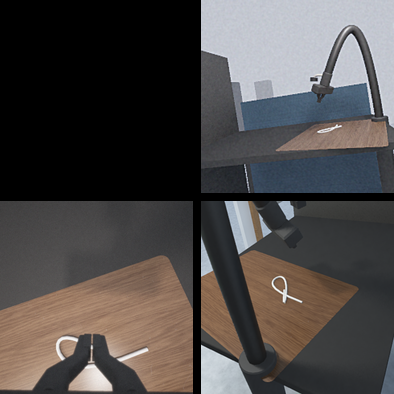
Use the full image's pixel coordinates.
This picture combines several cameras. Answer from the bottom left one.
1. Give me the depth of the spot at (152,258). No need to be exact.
around 27 cm
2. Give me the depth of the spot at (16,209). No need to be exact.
around 33 cm
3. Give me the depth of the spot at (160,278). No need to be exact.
around 27 cm
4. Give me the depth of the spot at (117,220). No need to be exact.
around 30 cm
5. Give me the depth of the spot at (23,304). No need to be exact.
around 28 cm
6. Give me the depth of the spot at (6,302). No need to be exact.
around 29 cm
